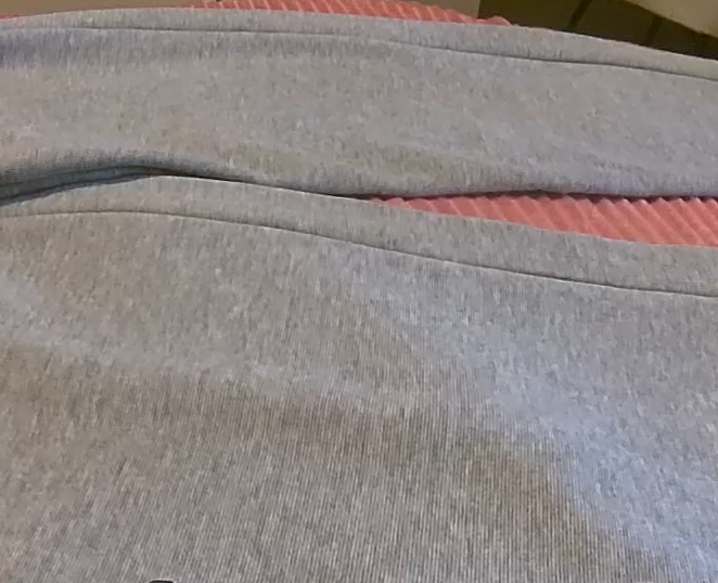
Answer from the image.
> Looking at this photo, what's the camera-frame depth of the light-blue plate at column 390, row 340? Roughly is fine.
light-blue plate not visible
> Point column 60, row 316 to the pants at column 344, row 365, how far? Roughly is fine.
14 centimetres
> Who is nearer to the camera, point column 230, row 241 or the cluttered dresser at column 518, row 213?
cluttered dresser not visible
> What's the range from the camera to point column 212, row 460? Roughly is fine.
30 centimetres
